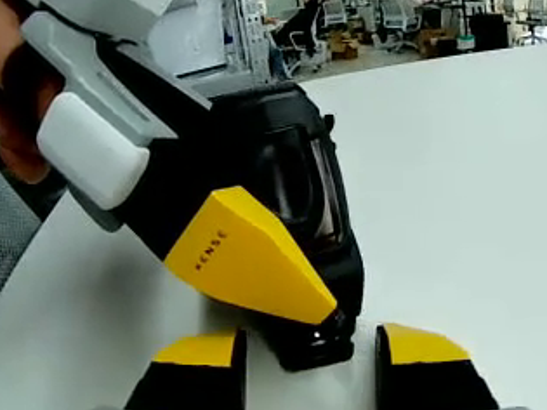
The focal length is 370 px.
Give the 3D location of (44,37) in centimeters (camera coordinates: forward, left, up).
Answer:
(9.0, 7.4, 4.9)

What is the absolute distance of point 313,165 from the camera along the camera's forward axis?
0.401 ft

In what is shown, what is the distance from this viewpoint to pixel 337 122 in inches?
13.93

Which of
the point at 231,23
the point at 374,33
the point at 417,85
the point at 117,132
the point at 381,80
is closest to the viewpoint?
the point at 117,132

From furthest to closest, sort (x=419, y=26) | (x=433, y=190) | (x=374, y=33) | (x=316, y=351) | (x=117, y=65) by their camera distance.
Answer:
(x=374, y=33)
(x=419, y=26)
(x=433, y=190)
(x=117, y=65)
(x=316, y=351)

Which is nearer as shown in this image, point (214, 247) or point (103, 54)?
point (214, 247)

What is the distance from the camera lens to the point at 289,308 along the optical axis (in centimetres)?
10.1

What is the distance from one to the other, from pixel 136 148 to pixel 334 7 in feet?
19.01

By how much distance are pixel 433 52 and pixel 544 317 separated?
468.4cm

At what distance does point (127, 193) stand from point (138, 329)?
0.09 meters

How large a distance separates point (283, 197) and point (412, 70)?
489mm

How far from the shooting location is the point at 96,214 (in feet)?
0.36

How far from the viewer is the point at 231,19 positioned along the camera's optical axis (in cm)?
121.0

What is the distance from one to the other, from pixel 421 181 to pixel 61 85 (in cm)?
20.4

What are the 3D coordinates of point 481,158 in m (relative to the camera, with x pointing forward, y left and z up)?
(0.227, -0.146, 0.029)

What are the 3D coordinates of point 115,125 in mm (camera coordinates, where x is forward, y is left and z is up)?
(89, 42, 19)

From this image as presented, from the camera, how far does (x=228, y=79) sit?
97.6 centimetres

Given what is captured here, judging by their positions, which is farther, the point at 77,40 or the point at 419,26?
the point at 419,26

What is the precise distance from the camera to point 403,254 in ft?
0.55

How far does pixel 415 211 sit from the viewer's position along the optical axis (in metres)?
0.20

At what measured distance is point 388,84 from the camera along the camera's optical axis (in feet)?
1.48

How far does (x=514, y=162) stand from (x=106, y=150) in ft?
0.80

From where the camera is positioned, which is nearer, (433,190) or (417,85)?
(433,190)
